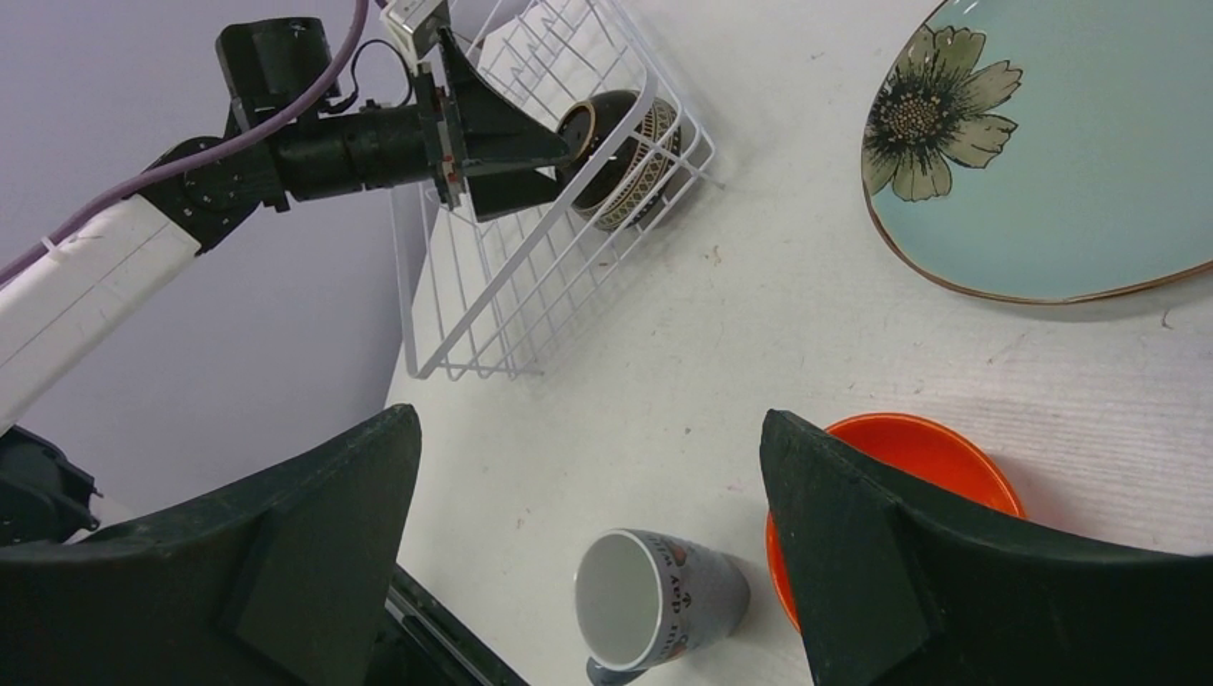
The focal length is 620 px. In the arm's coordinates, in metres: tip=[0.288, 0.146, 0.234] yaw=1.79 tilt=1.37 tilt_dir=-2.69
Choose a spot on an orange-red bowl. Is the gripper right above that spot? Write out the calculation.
Orange-red bowl: pixel (916, 458)
Where the gripper would land: (958, 506)
Error right in the picture ≈ 0.000 m
Error up in the picture ≈ 0.017 m
Picture right, in the arm's axes = (cos(yaw), sin(yaw)) = (cos(1.79), sin(1.79)) = (-0.217, 0.976)
Picture up, in the arm's axes = (-sin(yaw), cos(yaw)) = (-0.976, -0.217)
Move = error right · picture right + error up · picture up = 0.000 · (-0.217, 0.976) + 0.017 · (-0.976, -0.217) = (-0.017, -0.004) m
Target = tip + move = (0.288, 0.146) + (-0.017, -0.004) = (0.271, 0.142) m
Length of the move = √((-0.017)² + (-0.004)²) = 0.017 m
Lined up (within 0.02 m)? 0.017 < 0.02, so yes
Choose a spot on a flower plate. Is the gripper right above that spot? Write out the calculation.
Flower plate: pixel (1059, 157)
Where the gripper would land: (958, 506)
Error right in the picture ≈ 0.081 m
Error up in the picture ≈ 0.152 m
Picture right, in the arm's axes = (cos(yaw), sin(yaw)) = (cos(1.79), sin(1.79)) = (-0.217, 0.976)
Picture up, in the arm's axes = (-sin(yaw), cos(yaw)) = (-0.976, -0.217)
Move = error right · picture right + error up · picture up = 0.081 · (-0.217, 0.976) + 0.152 · (-0.976, -0.217) = (-0.166, 0.046) m
Target = tip + move = (0.288, 0.146) + (-0.166, 0.046) = (0.122, 0.192) m
Length of the move = √((-0.166)² + 0.046²) = 0.172 m
Lined up (within 0.02 m)? 0.172 ≥ 0.02, so no
